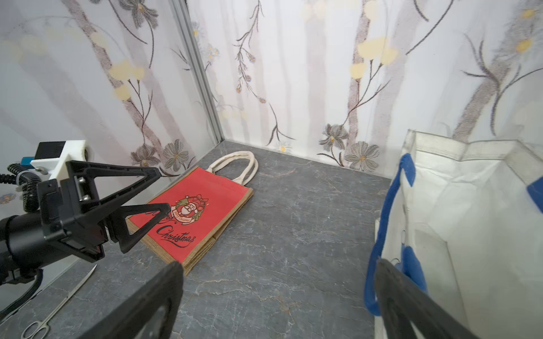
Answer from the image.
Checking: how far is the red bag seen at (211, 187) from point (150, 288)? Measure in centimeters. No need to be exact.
55cm

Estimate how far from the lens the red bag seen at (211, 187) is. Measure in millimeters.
598mm

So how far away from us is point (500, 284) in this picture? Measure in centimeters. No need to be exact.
27cm

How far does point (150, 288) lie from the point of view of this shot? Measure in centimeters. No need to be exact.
7cm

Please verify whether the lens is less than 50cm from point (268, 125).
nope

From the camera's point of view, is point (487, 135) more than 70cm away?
nope

